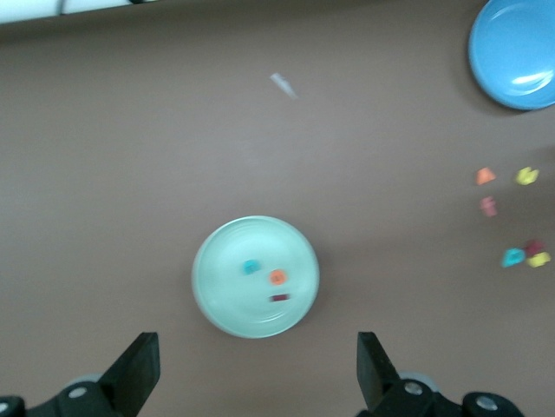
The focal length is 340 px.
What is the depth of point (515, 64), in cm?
55.1
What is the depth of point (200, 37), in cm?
54.0
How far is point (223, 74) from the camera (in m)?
0.544
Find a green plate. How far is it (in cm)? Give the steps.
Pixel: (255, 268)
Edge pixels: (192, 277), (318, 277)
Span in the image = 318 - 192 = 126 px
True span ~ 20.1 cm
Distance = focal length * true span / span in the image = 340 * 20.1 / 126 = 54.2 cm
